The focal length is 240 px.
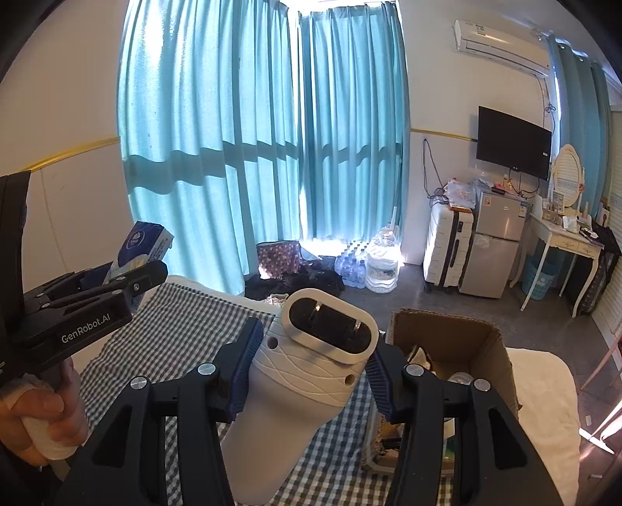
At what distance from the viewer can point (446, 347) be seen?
0.42 m

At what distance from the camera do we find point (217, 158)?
1.10 m

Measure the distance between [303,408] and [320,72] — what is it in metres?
2.25

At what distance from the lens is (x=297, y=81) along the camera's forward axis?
5.301 feet

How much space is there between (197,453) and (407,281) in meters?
1.89

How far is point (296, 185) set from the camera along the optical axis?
80.13 inches

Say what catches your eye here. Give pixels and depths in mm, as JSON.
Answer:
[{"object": "smooth white ribbed cup", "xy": [303, 389], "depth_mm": 78}]

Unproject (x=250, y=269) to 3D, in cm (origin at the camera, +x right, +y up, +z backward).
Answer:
(-42.4, -5.4, -167.2)

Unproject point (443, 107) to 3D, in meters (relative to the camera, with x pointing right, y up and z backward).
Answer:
(1.003, 1.162, -1.330)

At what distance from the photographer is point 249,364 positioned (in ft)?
0.30

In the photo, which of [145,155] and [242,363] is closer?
[242,363]

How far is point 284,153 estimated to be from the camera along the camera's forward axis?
1.76 m

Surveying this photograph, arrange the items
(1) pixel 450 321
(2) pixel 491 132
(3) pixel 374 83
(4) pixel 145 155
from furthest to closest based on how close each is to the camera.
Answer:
(3) pixel 374 83, (2) pixel 491 132, (4) pixel 145 155, (1) pixel 450 321

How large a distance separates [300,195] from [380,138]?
87.4cm

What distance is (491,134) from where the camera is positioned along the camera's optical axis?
1.20 metres

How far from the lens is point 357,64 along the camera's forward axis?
4.783 feet

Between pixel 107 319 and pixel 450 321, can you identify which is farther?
pixel 450 321

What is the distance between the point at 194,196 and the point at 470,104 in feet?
6.46
